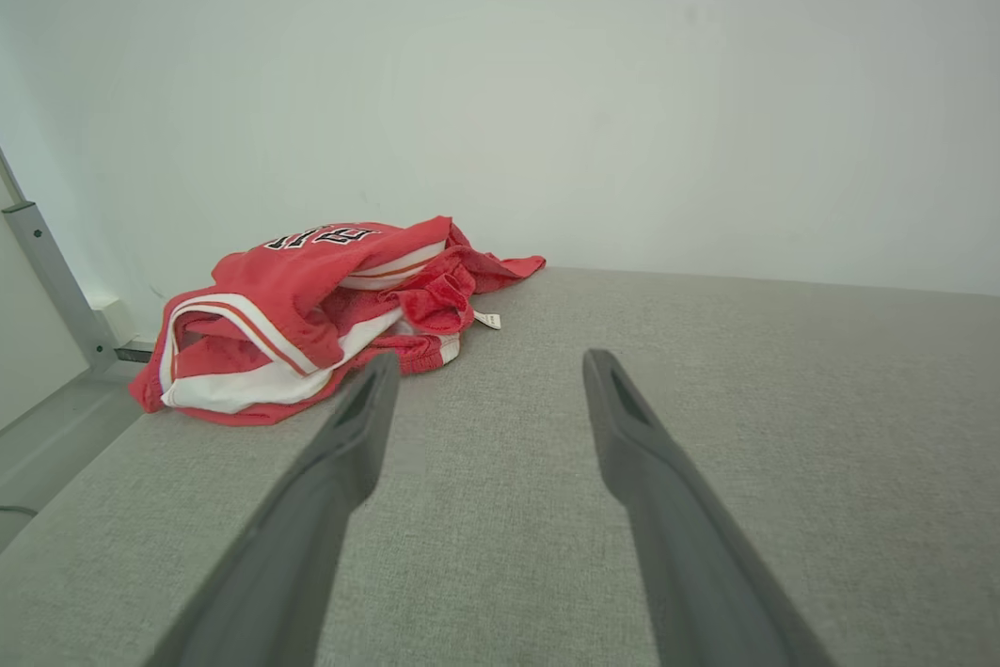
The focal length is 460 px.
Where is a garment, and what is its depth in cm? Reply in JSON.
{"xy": [308, 313], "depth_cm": 28.6}
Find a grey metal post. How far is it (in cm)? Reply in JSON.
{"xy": [58, 275], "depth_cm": 73.6}
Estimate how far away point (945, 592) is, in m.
0.193
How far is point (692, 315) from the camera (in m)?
0.386
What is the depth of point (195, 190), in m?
0.720
